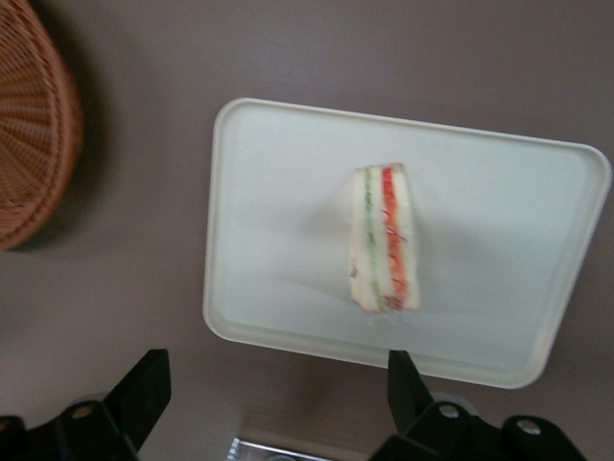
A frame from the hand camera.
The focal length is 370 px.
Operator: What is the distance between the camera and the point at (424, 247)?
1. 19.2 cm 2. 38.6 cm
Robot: 2
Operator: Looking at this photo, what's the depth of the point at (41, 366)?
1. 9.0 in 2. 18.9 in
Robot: 2
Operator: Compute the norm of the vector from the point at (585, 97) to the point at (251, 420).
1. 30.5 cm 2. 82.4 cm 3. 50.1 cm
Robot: 3
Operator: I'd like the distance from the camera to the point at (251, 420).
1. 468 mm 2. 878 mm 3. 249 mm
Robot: 1
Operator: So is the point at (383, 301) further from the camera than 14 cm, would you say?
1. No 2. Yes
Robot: 2
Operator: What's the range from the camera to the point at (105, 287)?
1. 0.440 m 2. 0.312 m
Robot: 1
